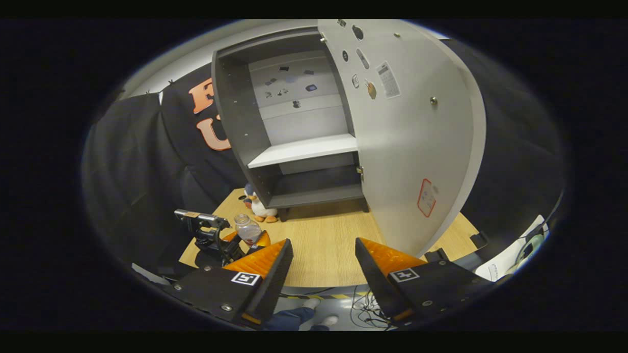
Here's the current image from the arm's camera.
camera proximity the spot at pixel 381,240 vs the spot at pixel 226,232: the spot at pixel 381,240
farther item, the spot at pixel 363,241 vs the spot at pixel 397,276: the spot at pixel 363,241
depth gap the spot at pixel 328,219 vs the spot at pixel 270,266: 49.9 cm
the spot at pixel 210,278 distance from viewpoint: 5.1 cm
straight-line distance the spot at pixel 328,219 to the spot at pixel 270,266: 52.1 cm
